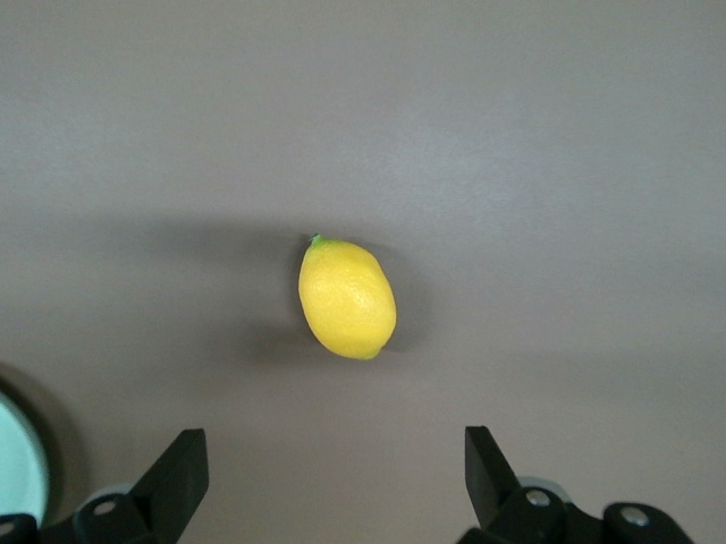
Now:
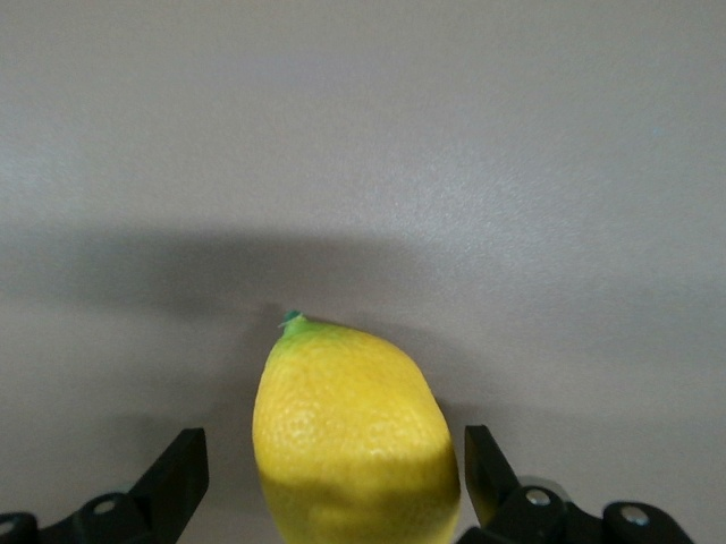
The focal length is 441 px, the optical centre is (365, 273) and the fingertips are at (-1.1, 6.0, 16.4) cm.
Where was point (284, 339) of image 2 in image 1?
[312, 249]
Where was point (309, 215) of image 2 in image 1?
[319, 188]
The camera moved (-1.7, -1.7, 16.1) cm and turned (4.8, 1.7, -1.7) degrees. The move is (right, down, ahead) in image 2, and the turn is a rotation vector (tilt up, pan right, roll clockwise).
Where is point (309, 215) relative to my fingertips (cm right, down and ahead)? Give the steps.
Match in image 1: (319, 188)
Lens distortion: small
With the camera's turn undone = (319, 188) rotated by (-4.8, -1.7, 1.7) degrees = (308, 224)
Disparity in y = 224 - 215 = 9 px, too small to triangulate
Depth by eye ≈ 16.3 cm
Right of the camera = (x - centre x) · depth / focal length = (309 - 365) · 16.3 / 441 = -2.1 cm
Down from the camera = (y - centre y) · depth / focal length = (215 - 273) · 16.3 / 441 = -2.1 cm
Offset = (right, down, depth) - fingertips = (-2.1, -2.1, 16.3) - (-1.1, 6.0, 16.4) = (-1.0, -8.1, -0.1) cm
If I closed now, would that point be between the fingertips? no
